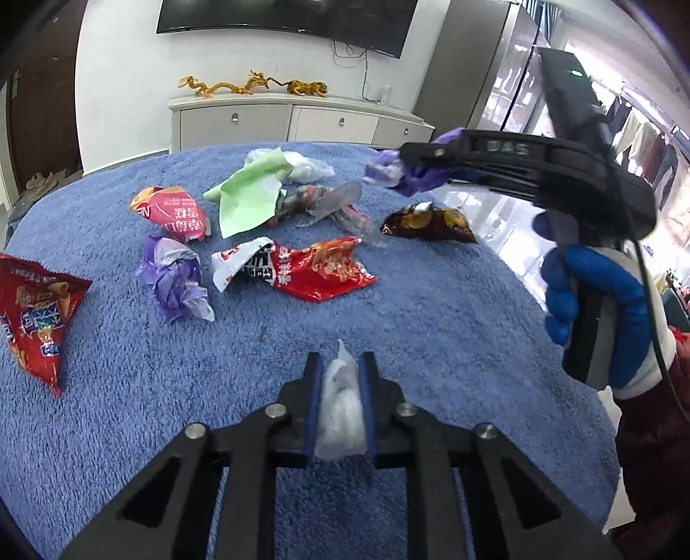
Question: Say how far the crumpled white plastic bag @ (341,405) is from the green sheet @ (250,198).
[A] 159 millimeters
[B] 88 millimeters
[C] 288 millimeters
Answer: [A]

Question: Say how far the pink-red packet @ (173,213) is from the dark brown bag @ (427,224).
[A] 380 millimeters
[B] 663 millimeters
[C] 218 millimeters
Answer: [C]

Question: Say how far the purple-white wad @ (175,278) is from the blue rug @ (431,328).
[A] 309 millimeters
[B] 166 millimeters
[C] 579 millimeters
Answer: [B]

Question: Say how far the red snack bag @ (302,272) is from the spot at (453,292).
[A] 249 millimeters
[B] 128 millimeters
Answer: [B]

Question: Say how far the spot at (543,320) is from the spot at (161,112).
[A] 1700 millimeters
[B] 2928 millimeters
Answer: [A]

